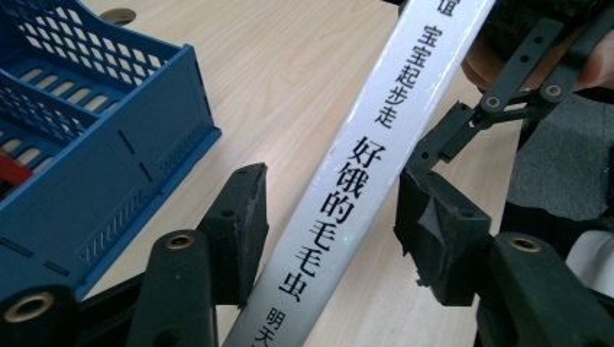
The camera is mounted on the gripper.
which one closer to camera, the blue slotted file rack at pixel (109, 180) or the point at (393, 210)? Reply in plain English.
Of the blue slotted file rack at pixel (109, 180) and the point at (393, 210), the one in front from the camera's view is the blue slotted file rack at pixel (109, 180).
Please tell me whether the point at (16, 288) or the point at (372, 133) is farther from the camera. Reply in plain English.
Of the point at (16, 288) and the point at (372, 133), the one farther from the camera is the point at (16, 288).
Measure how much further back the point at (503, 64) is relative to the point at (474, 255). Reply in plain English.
Compared with the point at (474, 255), the point at (503, 64) is farther from the lens by 102 millimeters.
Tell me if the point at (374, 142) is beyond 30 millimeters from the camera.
yep
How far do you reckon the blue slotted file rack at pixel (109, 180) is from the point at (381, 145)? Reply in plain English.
In the real scene, the blue slotted file rack at pixel (109, 180) and the point at (381, 145) are separated by 200 millimeters, point to point.
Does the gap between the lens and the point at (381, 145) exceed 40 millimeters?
yep
